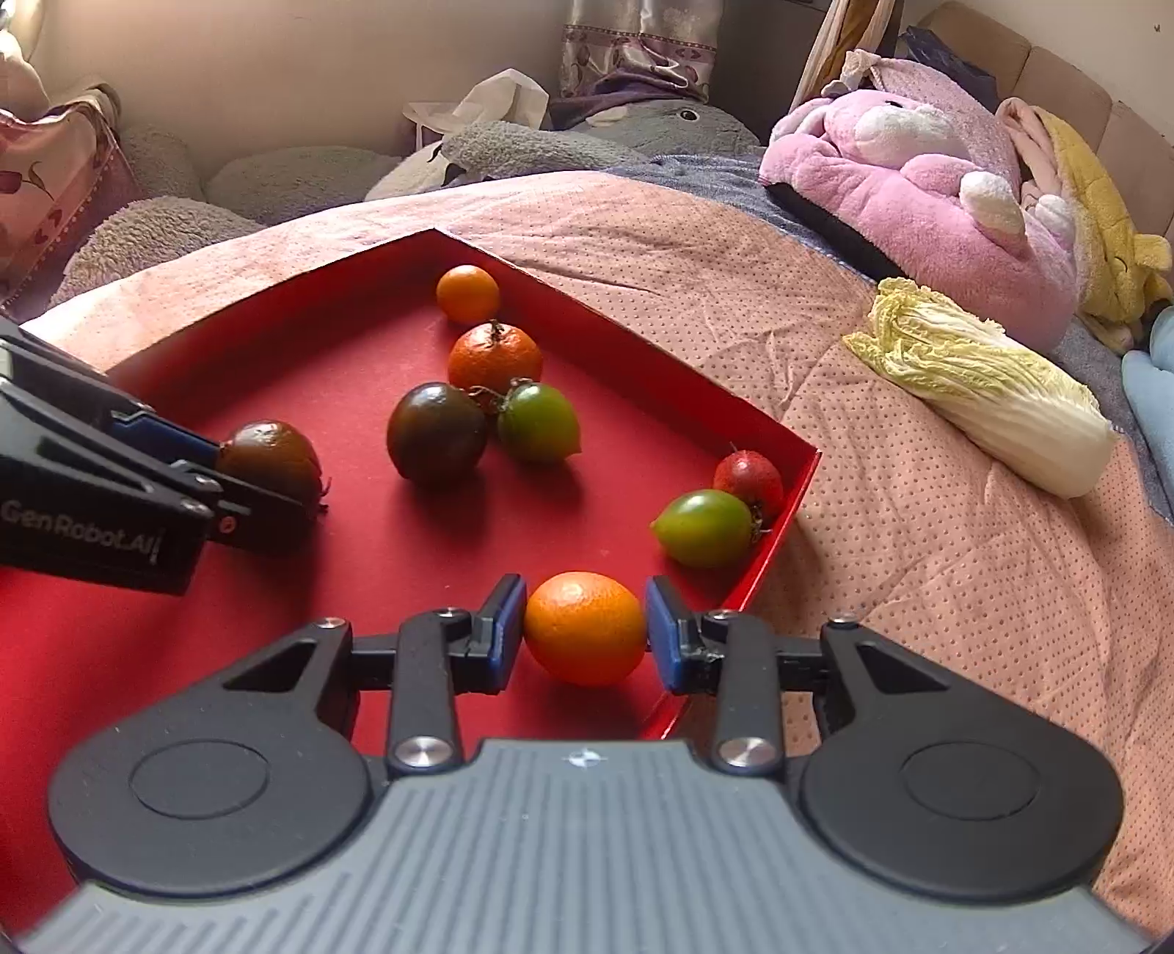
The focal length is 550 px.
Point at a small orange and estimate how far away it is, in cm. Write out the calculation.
Position in the image: (467, 294)
Endpoints: (437, 305), (498, 285)
Span in the image = √((498 - 437)² + (305 - 285)²) = 64 px
Physical span ≈ 3.2 cm
Depth = focal length × physical span / span in the image = 550 × 3.2 / 64 = 27.5 cm
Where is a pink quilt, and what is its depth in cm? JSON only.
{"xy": [917, 573], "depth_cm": 21.9}
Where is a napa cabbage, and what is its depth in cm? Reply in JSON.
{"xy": [983, 393], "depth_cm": 27.9}
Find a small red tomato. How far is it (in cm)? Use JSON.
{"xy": [750, 478], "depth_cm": 20.8}
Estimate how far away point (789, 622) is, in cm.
19.5
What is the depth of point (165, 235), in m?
0.54
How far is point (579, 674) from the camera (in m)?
0.13
